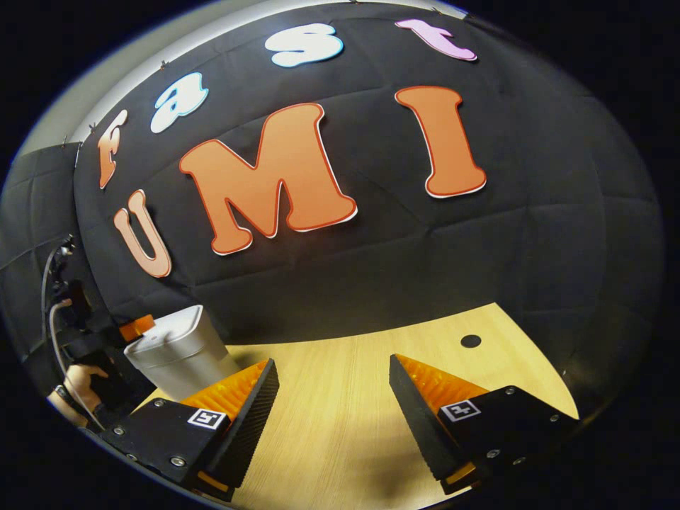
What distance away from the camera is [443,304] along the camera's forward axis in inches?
22.85

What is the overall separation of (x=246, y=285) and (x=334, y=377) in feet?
1.181

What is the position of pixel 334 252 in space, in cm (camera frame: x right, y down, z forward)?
(-1.2, -0.7, 52.4)

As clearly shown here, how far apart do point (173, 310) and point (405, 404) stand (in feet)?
2.681

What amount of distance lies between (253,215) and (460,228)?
48.9 cm

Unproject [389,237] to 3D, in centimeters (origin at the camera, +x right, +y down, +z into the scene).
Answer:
(11.4, -4.5, 50.7)

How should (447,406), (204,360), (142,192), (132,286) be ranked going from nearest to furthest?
1. (447,406)
2. (204,360)
3. (142,192)
4. (132,286)

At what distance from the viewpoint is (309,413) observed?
37.8cm

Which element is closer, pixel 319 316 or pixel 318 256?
pixel 318 256

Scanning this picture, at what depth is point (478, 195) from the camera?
458 millimetres

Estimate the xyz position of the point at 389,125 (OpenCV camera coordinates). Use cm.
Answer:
(11.4, -32.2, 41.3)

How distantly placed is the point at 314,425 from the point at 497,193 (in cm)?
73.1

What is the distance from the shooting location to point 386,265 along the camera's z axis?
1.752 ft

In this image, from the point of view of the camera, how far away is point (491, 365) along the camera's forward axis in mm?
365

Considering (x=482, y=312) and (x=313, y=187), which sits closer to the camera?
(x=313, y=187)

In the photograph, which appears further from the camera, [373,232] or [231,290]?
[231,290]

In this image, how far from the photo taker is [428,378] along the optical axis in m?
0.104

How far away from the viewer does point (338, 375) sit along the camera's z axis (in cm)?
49.6

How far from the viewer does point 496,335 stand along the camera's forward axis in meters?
0.448

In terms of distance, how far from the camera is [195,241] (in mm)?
520

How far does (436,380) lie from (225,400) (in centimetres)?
11.4

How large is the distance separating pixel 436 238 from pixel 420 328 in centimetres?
29.8

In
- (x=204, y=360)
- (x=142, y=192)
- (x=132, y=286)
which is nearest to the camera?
(x=204, y=360)
